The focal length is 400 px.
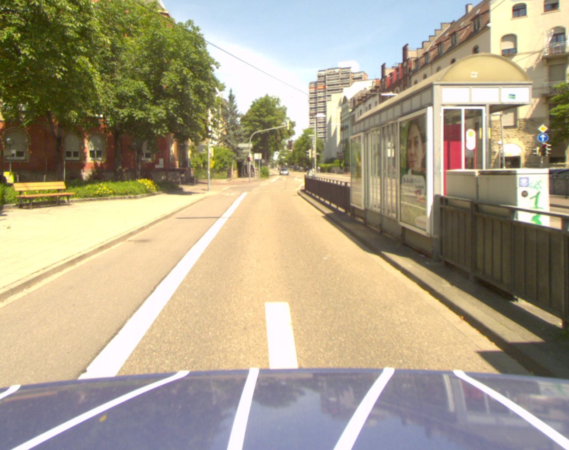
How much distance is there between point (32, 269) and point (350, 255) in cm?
546

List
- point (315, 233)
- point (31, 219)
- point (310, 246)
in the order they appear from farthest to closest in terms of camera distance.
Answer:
point (31, 219) → point (315, 233) → point (310, 246)

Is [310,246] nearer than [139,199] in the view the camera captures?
Yes

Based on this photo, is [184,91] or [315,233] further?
[184,91]

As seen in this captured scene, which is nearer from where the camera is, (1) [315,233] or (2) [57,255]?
(2) [57,255]

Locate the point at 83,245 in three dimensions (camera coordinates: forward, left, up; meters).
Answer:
(8.14, 4.22, -0.42)

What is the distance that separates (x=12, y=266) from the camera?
639 centimetres

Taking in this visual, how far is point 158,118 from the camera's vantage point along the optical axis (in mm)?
19644

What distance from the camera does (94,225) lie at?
10.7 meters

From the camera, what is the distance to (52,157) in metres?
32.0

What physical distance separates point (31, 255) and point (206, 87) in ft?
50.5

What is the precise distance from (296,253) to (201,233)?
339 centimetres

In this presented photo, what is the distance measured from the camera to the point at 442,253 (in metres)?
5.71

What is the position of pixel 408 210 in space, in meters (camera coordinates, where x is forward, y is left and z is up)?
(6.58, -1.95, 0.27)

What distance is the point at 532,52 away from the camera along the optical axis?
122 feet

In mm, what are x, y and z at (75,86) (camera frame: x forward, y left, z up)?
(14888, 8468, 5524)

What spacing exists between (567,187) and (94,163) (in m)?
33.8

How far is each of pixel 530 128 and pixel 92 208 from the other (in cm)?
3935

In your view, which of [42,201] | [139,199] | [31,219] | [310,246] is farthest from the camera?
[139,199]

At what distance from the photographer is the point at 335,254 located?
25.3 ft

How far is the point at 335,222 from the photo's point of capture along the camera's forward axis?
11201 millimetres

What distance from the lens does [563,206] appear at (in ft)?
48.6

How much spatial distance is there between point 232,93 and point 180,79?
38.1 metres
